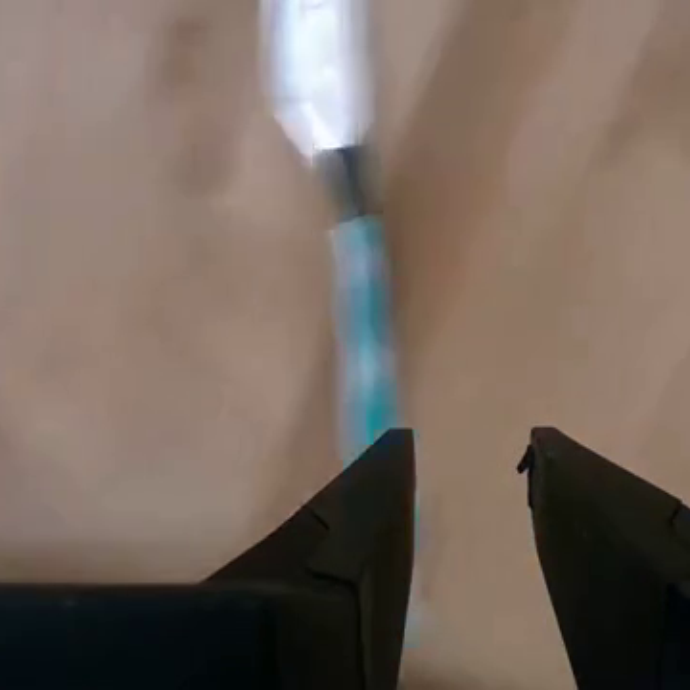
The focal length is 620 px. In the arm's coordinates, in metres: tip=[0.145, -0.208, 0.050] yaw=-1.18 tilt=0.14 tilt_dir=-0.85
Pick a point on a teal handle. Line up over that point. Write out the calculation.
Teal handle: at (363, 336)
Where the gripper would land: (421, 361)
Gap right in the picture ≈ -0.015 m
Gap up in the picture ≈ 0.007 m
Picture right, in the arm's axes = (cos(yaw), sin(yaw)) = (cos(-1.18), sin(-1.18)) = (0.381, -0.925)
Picture up, in the arm's axes = (-sin(yaw), cos(yaw)) = (0.925, 0.381)
Move = gap right × picture right + gap up × picture up = -0.015 × (0.381, -0.925) + 0.007 × (0.925, 0.381) = (0.001, 0.017) m
Target = tip + move = (0.145, -0.208) + (0.001, 0.017) = (0.146, -0.191) m
Length of the move = √(0.001² + 0.017²) = 0.017 m
Lined up before moving (within 0.02 m)? 0.017 < 0.02, so yes
